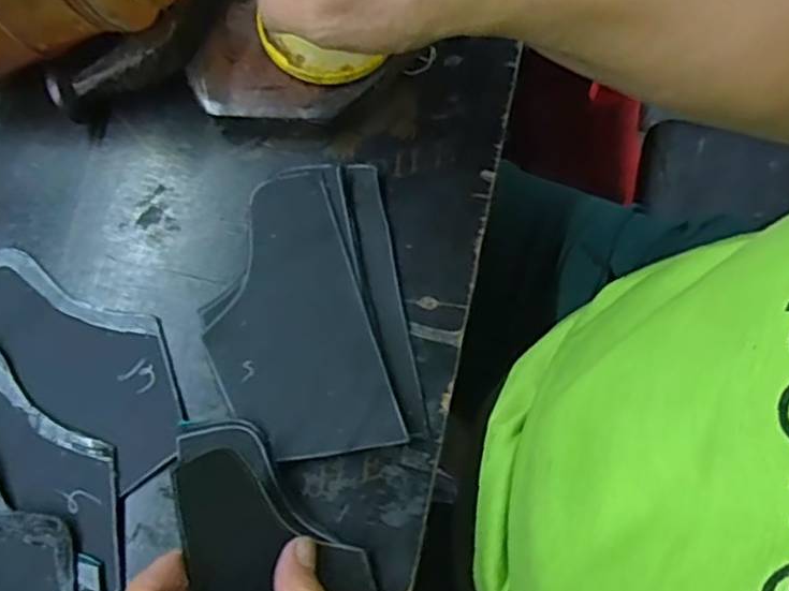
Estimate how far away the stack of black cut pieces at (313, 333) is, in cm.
34.6
